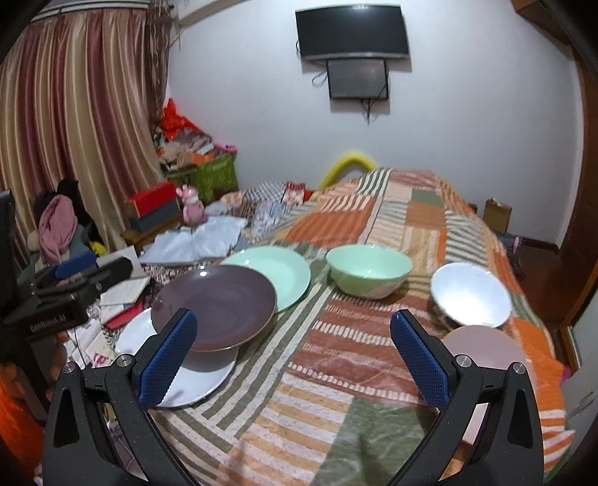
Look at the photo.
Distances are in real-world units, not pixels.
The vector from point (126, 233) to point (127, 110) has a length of 107 centimeters.
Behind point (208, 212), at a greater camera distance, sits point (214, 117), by 56 centimeters.
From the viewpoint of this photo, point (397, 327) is 10 centimeters away.
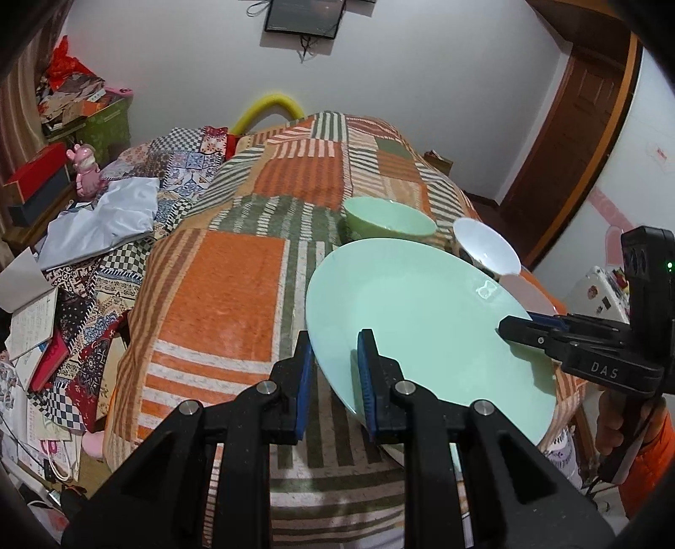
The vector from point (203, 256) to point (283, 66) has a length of 144 centimeters.
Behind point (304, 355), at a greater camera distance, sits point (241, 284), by 18 centimeters.
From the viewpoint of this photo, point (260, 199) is 41 centimeters away.
